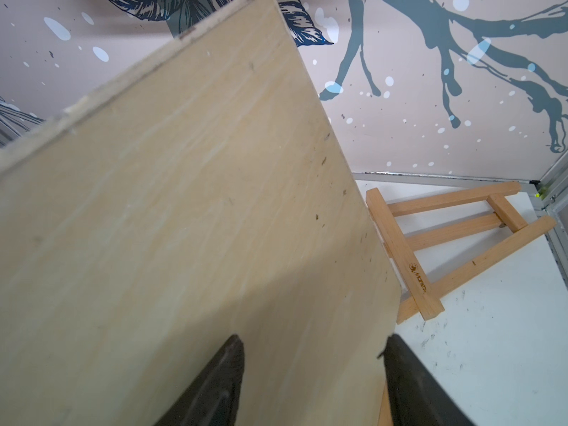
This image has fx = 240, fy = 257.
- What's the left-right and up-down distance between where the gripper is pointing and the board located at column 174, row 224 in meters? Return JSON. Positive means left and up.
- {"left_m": 0.050, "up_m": 0.046}
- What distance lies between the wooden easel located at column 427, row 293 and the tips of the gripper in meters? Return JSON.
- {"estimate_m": 0.245}
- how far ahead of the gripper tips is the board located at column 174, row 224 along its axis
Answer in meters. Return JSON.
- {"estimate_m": 0.010}
